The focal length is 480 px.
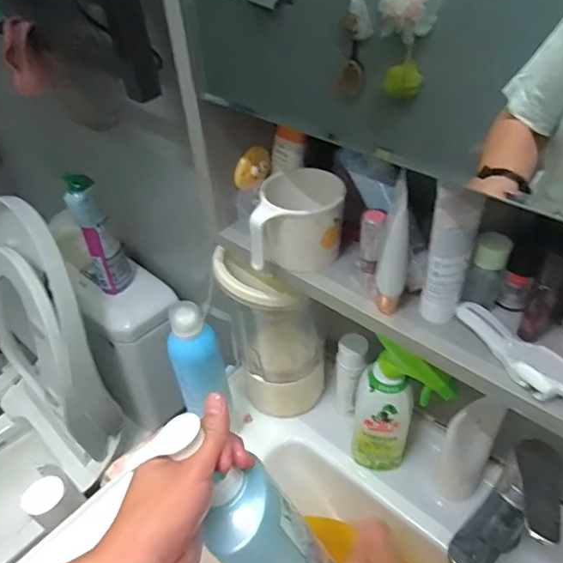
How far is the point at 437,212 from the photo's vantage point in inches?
13.33

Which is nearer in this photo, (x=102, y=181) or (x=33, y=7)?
(x=33, y=7)

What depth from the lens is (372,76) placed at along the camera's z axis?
1913mm

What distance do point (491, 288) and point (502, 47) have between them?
4.873 ft

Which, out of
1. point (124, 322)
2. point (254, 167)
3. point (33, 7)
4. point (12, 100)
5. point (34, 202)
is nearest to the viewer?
point (254, 167)

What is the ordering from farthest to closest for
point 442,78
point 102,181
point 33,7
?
point 442,78, point 102,181, point 33,7

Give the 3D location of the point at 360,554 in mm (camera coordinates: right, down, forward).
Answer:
(75, 262, 462)

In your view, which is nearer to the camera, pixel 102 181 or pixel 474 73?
pixel 102 181

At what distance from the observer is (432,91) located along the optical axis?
70.33 inches

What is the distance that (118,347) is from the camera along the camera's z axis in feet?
3.173

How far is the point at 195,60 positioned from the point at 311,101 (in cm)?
54.3

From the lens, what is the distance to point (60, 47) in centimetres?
68.9

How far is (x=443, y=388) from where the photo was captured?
1.578 feet

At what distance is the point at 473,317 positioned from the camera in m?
0.390

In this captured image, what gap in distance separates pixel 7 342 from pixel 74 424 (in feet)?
0.807

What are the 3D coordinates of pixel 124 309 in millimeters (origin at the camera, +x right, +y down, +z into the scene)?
(-325, 58, 1001)

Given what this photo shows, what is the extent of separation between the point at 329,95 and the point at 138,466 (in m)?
1.947

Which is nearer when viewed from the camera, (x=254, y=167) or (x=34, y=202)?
(x=254, y=167)

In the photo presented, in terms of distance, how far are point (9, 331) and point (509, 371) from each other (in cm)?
100.6

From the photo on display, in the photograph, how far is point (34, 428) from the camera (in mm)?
1261

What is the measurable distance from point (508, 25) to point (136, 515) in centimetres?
173.9

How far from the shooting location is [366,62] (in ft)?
6.194

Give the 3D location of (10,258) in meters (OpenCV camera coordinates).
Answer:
(-0.515, -0.043, 0.924)
